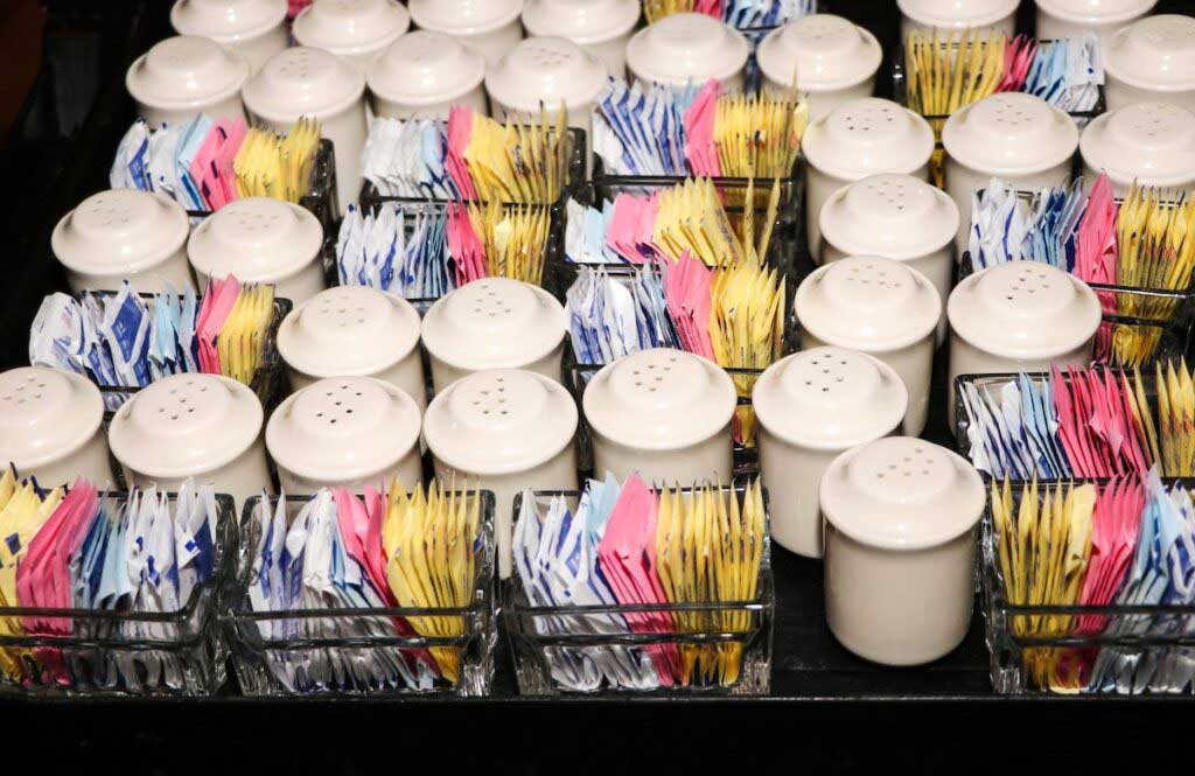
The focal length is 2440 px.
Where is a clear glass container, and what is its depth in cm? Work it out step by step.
Pixel: (610, 622)
Edges: (503, 627), (770, 636)
Size in the image = sqrt((770 - 503)**2 + (636 - 627)**2) = 267 px
True size ~ 9.4 cm
Distance from the camera = focal length * true size / size in the image = 2440 * 9.4 / 267 = 85.9 cm
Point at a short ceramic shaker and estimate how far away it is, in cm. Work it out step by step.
Pixel: (901, 549)
Edges: (899, 664), (903, 437)
Size in the image = sqrt((903 - 899)**2 + (664 - 437)**2) = 227 px
True size ~ 8.0 cm
Distance from the camera = focal length * true size / size in the image = 2440 * 8.0 / 227 = 86.0 cm
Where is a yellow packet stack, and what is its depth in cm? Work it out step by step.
Pixel: (433, 561)
Edges: (420, 489), (449, 680)
Size in the image = sqrt((449 - 420)**2 + (680 - 489)**2) = 193 px
True size ~ 6.9 cm
Distance from the camera = focal length * true size / size in the image = 2440 * 6.9 / 193 = 87.2 cm
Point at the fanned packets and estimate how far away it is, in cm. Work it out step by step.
Pixel: (648, 575)
Edges: (518, 580), (757, 582)
Size in the image = sqrt((757 - 518)**2 + (582 - 580)**2) = 239 px
True size ~ 8.4 cm
Distance from the camera = focal length * true size / size in the image = 2440 * 8.4 / 239 = 85.8 cm
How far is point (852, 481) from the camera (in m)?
0.866
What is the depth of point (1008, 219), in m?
0.999
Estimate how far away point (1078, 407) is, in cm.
90.9
